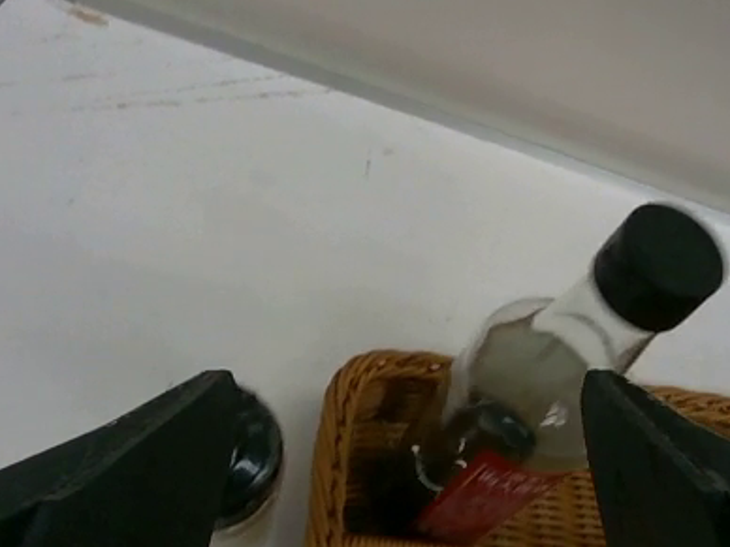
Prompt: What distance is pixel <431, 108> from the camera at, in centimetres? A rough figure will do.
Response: About 60 cm from the camera.

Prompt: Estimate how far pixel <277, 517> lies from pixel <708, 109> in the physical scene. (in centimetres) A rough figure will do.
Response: Roughly 43 cm in a straight line.

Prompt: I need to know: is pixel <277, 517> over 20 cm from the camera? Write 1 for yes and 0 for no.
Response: 1

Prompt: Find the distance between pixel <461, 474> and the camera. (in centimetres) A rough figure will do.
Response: Estimated at 28 cm.

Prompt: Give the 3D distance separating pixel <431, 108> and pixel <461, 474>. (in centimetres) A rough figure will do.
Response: roughly 38 cm

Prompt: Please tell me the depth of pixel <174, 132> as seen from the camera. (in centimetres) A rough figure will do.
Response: Approximately 53 cm.

